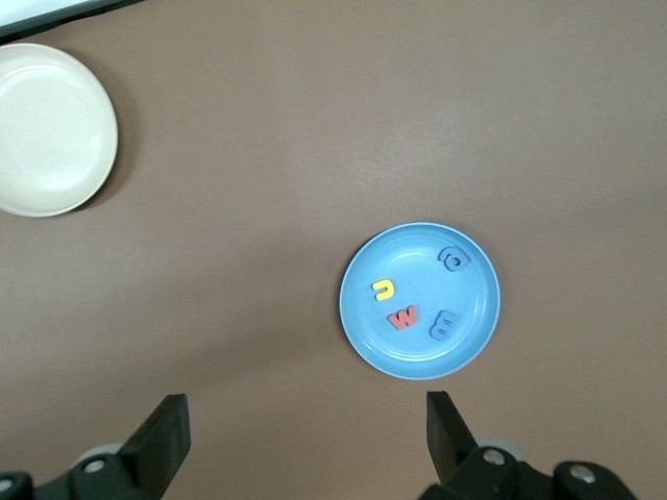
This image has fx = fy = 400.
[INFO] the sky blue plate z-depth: 521 millimeters
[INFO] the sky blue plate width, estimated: 197 millimeters
